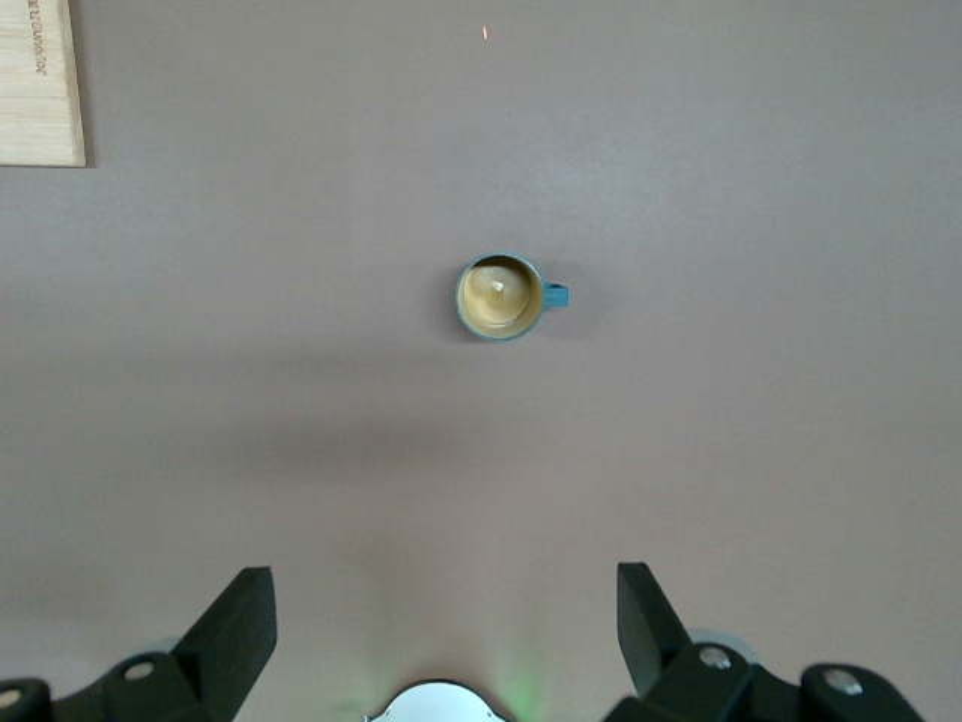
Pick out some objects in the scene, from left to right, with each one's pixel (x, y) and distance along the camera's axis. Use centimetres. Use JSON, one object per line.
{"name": "light wooden board", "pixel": [39, 100], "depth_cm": 59.1}
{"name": "blue mug", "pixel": [499, 297], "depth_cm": 61.2}

